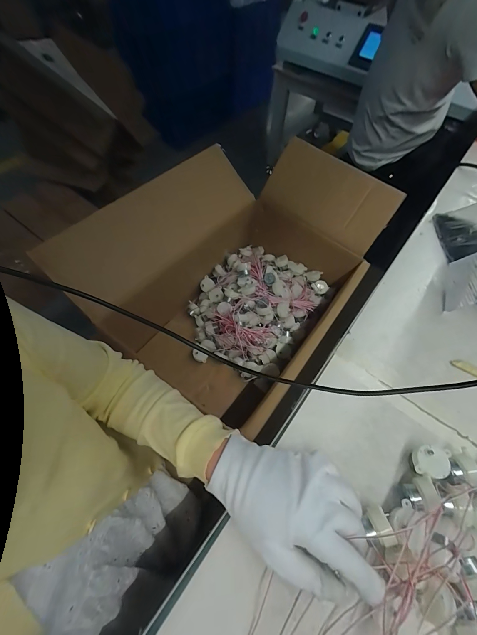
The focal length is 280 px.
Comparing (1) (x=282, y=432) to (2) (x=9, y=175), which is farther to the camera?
(2) (x=9, y=175)

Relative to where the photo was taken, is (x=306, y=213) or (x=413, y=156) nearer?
(x=306, y=213)

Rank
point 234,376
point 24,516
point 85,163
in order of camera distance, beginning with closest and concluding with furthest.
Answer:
point 24,516 < point 234,376 < point 85,163

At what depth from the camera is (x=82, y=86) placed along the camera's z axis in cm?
101.1

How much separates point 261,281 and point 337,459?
0.400 m

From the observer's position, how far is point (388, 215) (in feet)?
1.804

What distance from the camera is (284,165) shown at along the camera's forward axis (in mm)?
573

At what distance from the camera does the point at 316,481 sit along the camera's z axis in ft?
0.862

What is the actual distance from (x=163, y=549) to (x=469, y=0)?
3.602 feet

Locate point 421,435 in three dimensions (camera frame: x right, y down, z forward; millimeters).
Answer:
(214, 139, 328)

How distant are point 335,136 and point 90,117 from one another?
5.232ft

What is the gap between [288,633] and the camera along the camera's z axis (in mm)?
239

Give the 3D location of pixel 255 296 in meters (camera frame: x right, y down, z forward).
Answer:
(0.035, -0.044, 0.591)

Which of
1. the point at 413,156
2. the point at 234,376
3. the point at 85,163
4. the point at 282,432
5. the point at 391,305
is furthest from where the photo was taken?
the point at 85,163

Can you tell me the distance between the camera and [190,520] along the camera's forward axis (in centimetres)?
41.4

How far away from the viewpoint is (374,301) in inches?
16.57

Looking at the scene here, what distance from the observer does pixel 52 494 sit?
22.7cm

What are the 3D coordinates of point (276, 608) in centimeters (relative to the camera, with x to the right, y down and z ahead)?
(3.4, 25.8, 24.8)

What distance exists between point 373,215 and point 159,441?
1.806ft

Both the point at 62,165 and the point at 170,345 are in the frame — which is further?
the point at 62,165

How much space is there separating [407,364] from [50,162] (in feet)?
4.996

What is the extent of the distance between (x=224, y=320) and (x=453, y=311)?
0.375m

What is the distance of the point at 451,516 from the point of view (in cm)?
27.5
